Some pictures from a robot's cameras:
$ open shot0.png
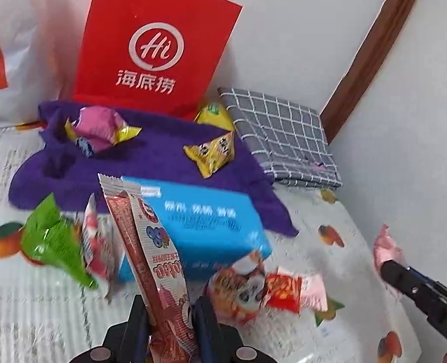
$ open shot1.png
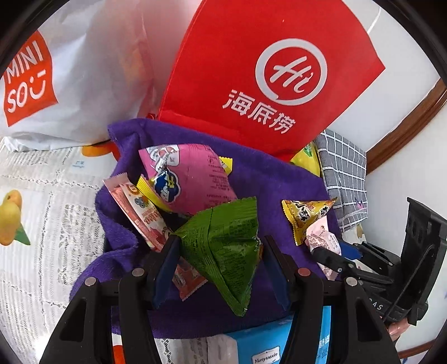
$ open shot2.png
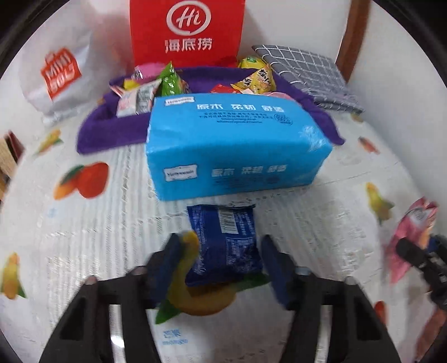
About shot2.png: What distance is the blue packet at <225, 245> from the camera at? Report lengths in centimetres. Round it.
10

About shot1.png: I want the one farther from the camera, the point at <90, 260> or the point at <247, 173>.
point at <247, 173>

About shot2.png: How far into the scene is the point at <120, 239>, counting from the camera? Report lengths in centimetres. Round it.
12

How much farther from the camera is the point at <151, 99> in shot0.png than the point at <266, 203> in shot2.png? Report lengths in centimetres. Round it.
28

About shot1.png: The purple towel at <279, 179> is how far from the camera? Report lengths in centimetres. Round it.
26

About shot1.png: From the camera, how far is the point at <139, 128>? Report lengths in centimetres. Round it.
16

